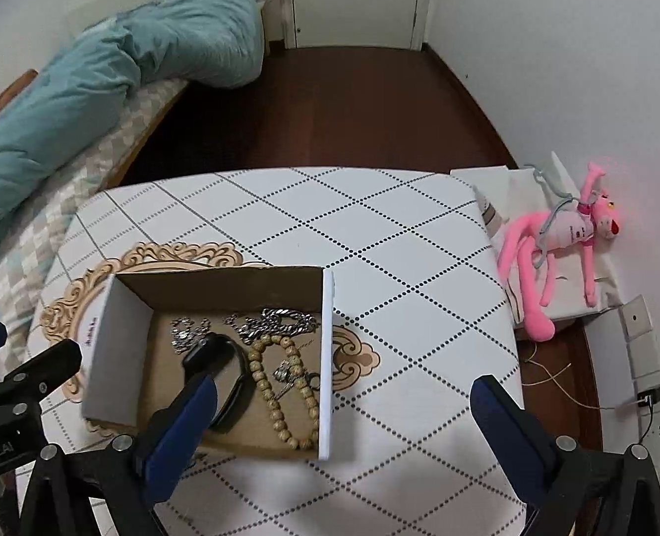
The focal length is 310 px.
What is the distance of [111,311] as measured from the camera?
196 millimetres

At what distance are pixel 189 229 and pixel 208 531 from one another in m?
0.297

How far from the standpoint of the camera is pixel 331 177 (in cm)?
34.3

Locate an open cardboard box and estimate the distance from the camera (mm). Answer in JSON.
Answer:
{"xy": [117, 350], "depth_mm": 198}

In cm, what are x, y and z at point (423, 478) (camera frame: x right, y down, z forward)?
(7.0, 15.8, 18.4)

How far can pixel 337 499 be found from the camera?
0.179 meters

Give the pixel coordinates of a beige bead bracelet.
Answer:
[271,394]

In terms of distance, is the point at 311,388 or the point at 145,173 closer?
the point at 311,388

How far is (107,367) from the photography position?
0.182 m

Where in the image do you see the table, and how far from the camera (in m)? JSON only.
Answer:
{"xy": [370, 231], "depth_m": 0.301}

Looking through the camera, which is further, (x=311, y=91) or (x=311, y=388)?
(x=311, y=91)

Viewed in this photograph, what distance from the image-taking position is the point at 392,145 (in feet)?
3.538

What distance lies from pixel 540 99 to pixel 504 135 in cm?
28.8

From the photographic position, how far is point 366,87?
1.337 m

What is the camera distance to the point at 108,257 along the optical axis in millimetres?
299

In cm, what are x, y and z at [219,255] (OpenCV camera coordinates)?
(-11.0, -1.3, 29.2)

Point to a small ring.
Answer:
(313, 380)

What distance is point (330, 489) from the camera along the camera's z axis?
0.183 m

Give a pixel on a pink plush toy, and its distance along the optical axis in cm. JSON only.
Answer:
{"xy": [562, 230], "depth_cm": 52.9}

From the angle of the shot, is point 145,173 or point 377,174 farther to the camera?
point 145,173

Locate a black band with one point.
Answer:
(231, 380)

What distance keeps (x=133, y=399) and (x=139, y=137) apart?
0.563m

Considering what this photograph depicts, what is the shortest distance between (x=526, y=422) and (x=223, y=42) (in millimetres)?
1052
